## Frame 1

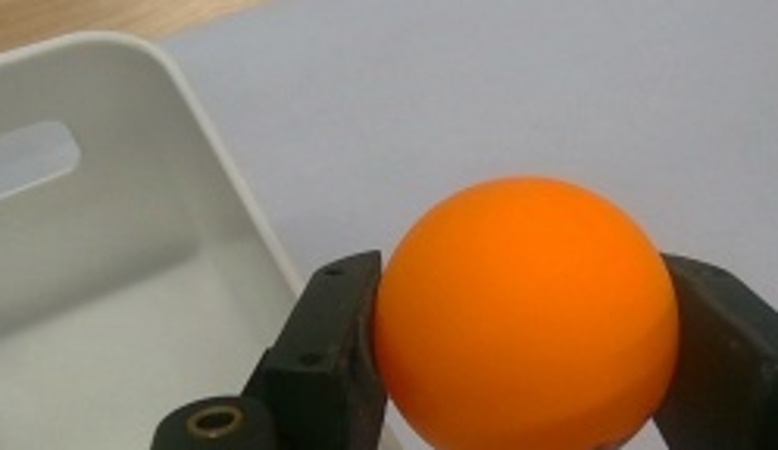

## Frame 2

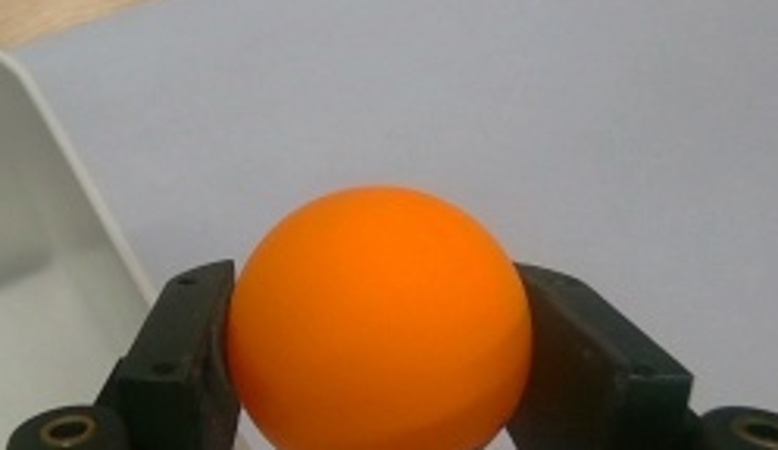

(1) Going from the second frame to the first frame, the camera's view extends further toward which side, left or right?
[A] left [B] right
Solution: [A] left
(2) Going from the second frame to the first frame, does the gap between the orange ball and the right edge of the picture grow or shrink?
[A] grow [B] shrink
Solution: [B] shrink
